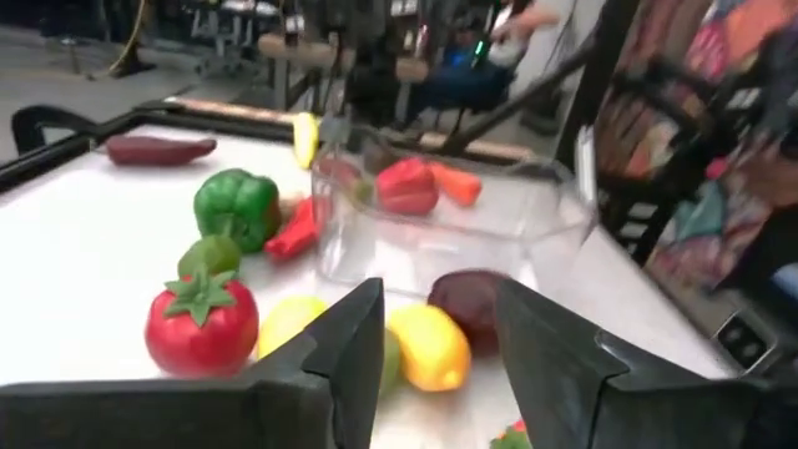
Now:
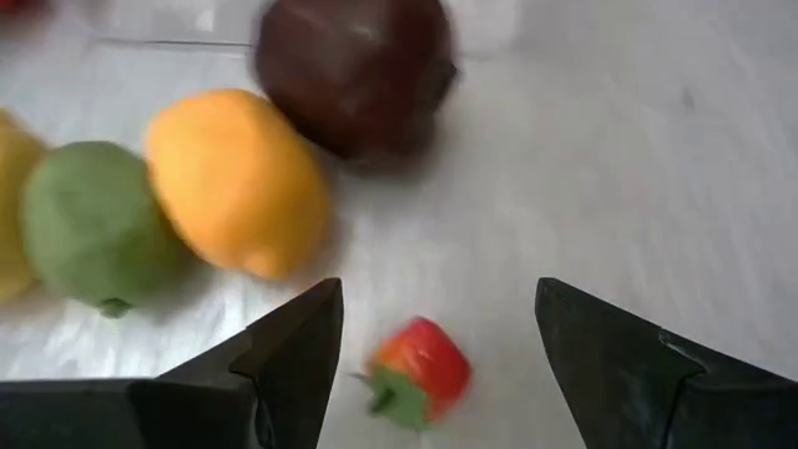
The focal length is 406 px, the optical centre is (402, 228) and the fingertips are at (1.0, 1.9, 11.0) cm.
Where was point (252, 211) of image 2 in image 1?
[450, 354]
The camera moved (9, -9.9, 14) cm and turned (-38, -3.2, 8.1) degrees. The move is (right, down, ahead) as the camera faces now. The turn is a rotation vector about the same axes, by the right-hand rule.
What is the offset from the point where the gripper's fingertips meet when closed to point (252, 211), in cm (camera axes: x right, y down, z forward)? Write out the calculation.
In image 1: (450, 354)
Lens distortion: small
Corrected for the turn = (450, 354) rotated by (38, 3.2, -8.1) degrees = (473, 64)
Parallax in x = 473 - 252 = 221 px
Pixels from centre = 473 - 402 = 71 px
Depth = (focal length · move right - pixels from centre · move ahead) / parallax = (406 · 9 - 71 · 14) / 221 = (3654 - 994) / 221 = 2660 / 221 = 12.0 cm
Right of the camera = (x - centre x) · depth / focal length = (252 - 402) · 12.0 / 406 = -4.4 cm
Down from the camera = (y - centre y) · depth / focal length = (211 - 228) · 12.0 / 406 = -0.5 cm
From the fingertips = (right, down, depth) - fingertips = (-4.4, -0.5, 12.0) - (1.0, 1.9, 11.0) = (-5.4, -2.4, 1.0) cm
Between the fingers? no
